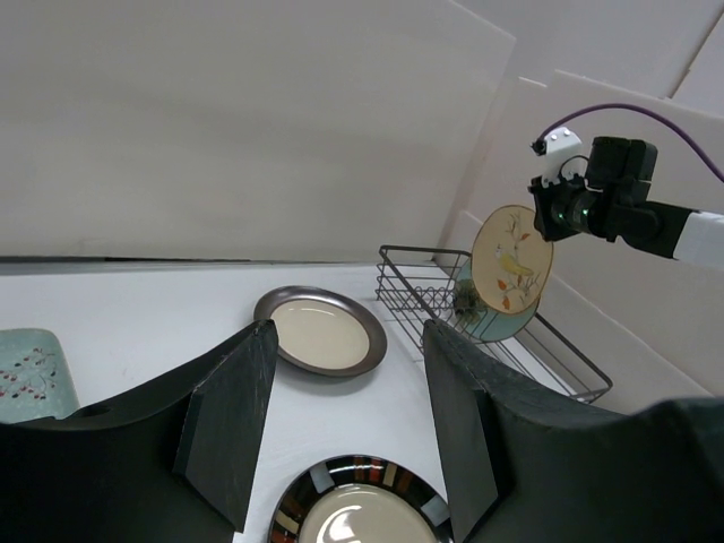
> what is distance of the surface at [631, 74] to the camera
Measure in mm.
1069
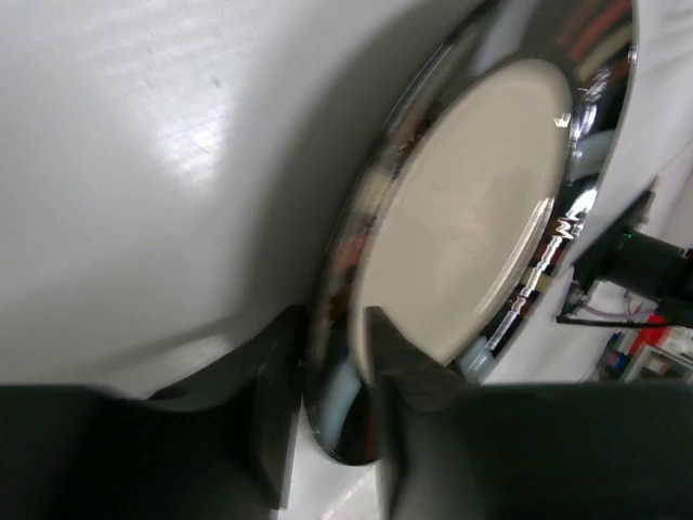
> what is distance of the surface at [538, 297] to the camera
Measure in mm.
268
